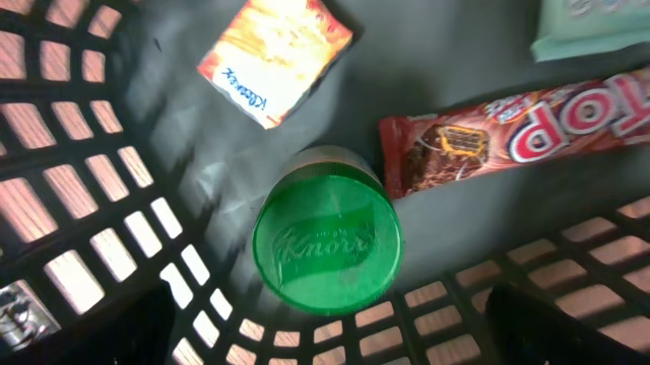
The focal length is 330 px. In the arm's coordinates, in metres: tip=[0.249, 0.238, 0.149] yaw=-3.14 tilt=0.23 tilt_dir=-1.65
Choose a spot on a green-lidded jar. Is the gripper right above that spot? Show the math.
Green-lidded jar: pixel (327, 243)
Where the gripper would land: (323, 237)
Gap right in the picture ≈ 0.002 m
Gap up in the picture ≈ -0.003 m
Picture right, in the arm's axes = (cos(yaw), sin(yaw)) = (cos(-3.14), sin(-3.14)) = (-1.000, -0.002)
Picture up, in the arm's axes = (-sin(yaw), cos(yaw)) = (0.002, -1.000)
Move = gap right × picture right + gap up × picture up = 0.002 × (-1.000, -0.002) + (-0.003) × (0.002, -1.000) = (-0.002, 0.003) m
Target = tip + move = (0.249, 0.238) + (-0.002, 0.003) = (0.247, 0.241) m
Length of the move = √((-0.002)² + 0.003²) = 0.004 m
Lined up (within 0.02 m)? 0.004 < 0.02, so yes
